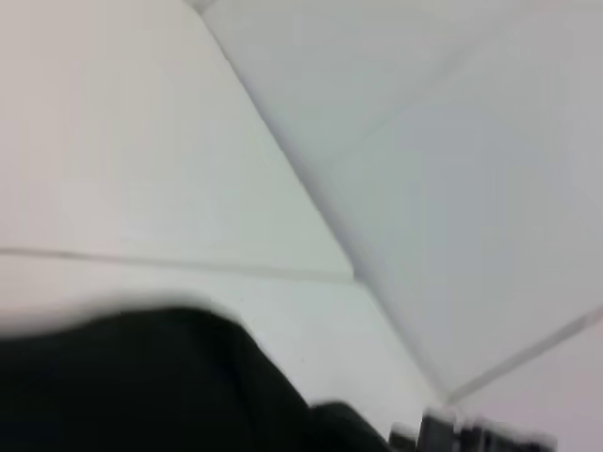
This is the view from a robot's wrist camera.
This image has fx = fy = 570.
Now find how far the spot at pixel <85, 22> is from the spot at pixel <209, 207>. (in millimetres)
I get 248 mm.
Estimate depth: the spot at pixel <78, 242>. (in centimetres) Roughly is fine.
About 39 cm.
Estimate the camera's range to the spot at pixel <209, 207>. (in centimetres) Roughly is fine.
I'd say 55 cm.
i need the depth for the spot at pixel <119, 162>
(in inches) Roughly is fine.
Its depth is about 19 in.
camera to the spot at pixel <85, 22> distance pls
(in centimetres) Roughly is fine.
Depth: 61 cm.
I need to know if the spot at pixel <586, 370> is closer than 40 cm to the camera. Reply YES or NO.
NO.
